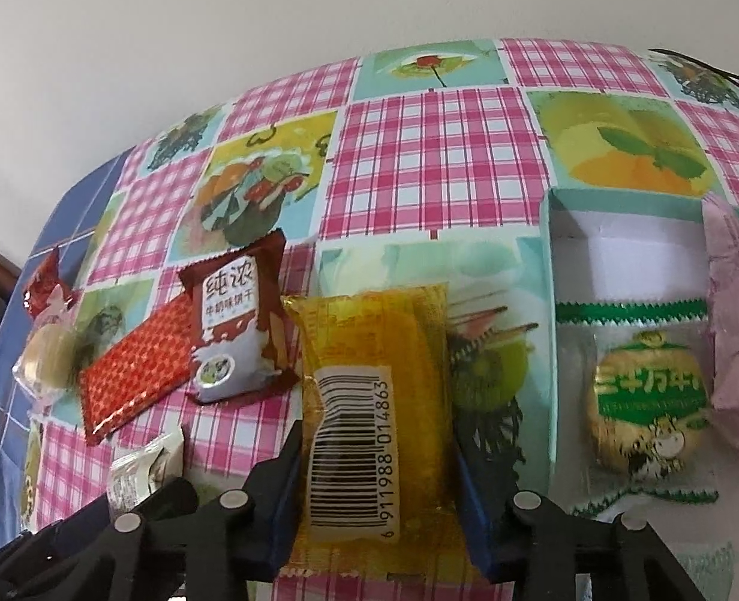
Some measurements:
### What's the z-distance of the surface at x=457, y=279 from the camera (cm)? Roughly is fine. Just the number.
16

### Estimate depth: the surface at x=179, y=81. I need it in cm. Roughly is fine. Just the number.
33

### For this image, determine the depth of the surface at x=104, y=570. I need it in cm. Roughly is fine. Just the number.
4

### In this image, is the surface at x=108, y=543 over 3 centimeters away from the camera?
Yes

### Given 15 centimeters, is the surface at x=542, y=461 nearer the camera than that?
Yes

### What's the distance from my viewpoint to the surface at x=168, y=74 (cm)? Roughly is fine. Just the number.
32

